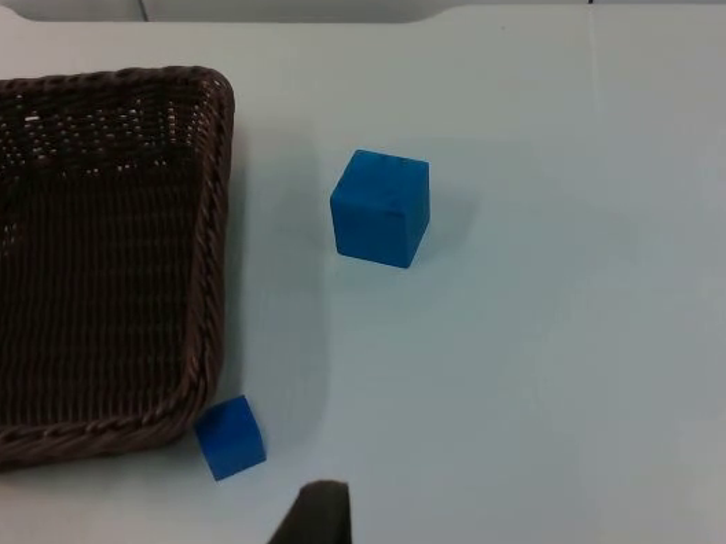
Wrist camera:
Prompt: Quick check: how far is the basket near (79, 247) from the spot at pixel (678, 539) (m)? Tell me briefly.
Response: Looks like 0.395 metres.

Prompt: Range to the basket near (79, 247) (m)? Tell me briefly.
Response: Roughly 0.550 metres.

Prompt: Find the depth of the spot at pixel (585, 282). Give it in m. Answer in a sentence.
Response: It's roughly 0.512 metres from the lens.

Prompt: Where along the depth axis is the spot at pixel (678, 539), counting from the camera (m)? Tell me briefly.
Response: About 0.394 metres from the camera.

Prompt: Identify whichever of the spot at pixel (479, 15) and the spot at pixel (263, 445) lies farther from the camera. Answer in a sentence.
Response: My answer is the spot at pixel (479, 15).

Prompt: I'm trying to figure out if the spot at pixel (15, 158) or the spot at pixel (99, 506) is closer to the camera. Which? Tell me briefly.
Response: the spot at pixel (99, 506)

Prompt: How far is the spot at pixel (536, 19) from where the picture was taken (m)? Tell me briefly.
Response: Close to 0.719 metres.

